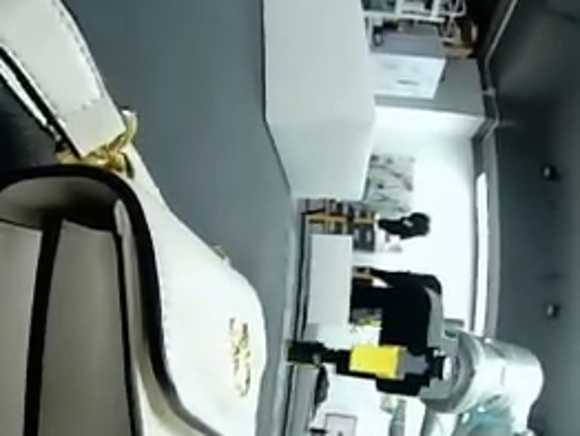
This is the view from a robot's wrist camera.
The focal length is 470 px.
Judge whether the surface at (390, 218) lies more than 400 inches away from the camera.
No.

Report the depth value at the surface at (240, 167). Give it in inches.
Approximately 18.6 inches.

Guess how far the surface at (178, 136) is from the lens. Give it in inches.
Approximately 11.3 inches.

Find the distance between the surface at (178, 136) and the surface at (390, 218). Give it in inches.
Approximately 221.8 inches.

